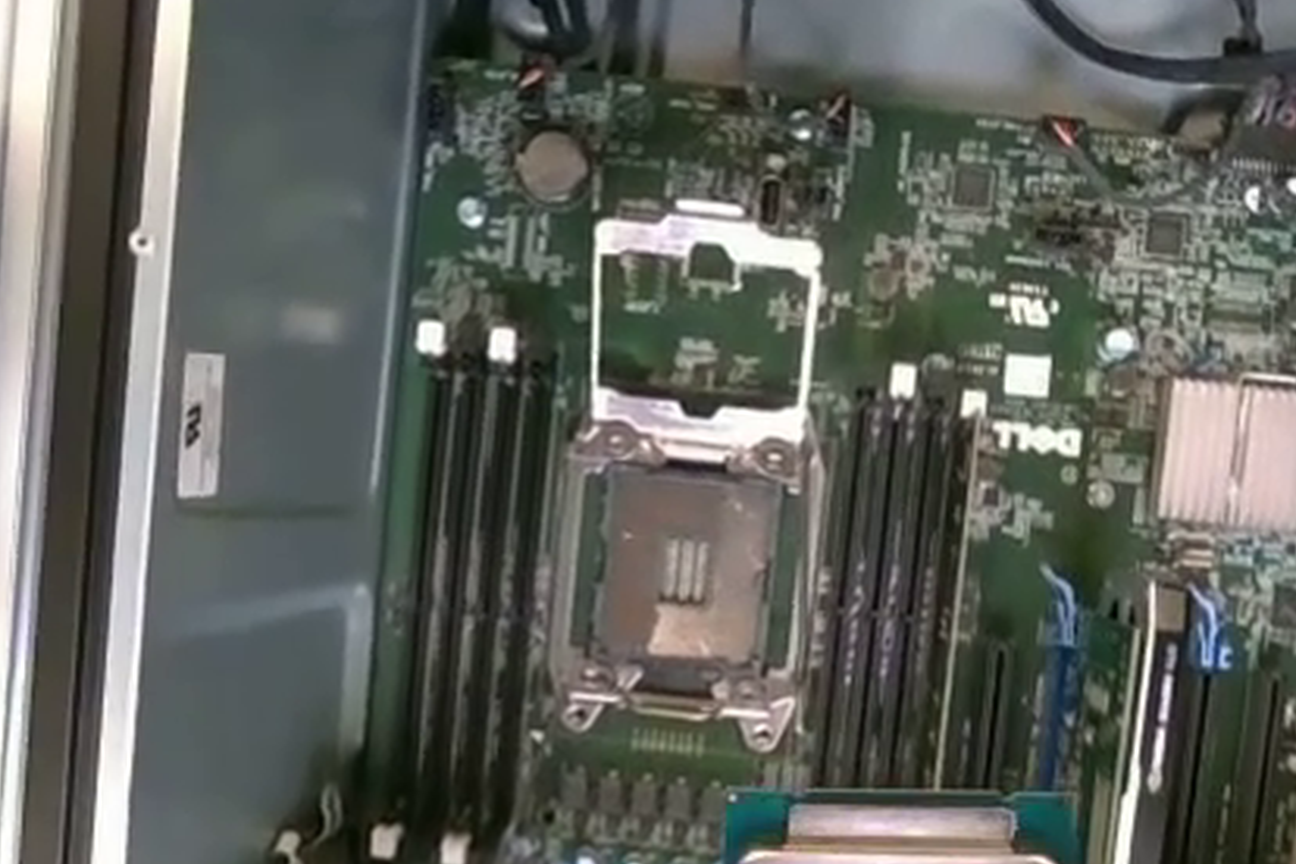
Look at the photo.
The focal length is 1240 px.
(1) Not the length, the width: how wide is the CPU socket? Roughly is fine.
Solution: 7 cm.
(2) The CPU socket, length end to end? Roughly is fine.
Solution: 14 cm.
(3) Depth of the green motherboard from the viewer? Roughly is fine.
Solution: 36 cm.
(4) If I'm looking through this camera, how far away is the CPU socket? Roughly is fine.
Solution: 37 cm.
